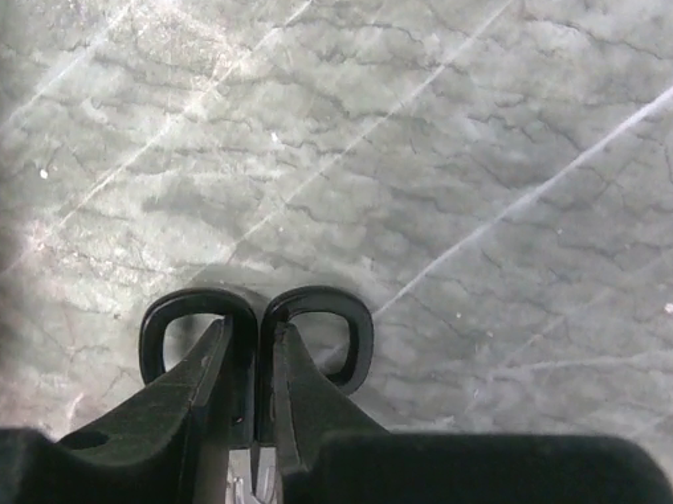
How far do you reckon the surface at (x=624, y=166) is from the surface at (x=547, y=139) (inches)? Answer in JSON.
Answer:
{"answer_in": 0.8}
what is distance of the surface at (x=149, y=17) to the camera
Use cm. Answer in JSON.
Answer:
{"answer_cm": 14.2}
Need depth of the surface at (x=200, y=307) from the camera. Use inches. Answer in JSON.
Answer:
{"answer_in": 6.0}
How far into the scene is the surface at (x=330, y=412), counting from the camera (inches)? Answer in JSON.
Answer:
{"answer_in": 3.4}
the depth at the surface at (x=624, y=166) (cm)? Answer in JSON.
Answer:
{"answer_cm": 15.5}
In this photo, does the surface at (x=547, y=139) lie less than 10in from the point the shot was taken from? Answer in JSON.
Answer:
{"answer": true}
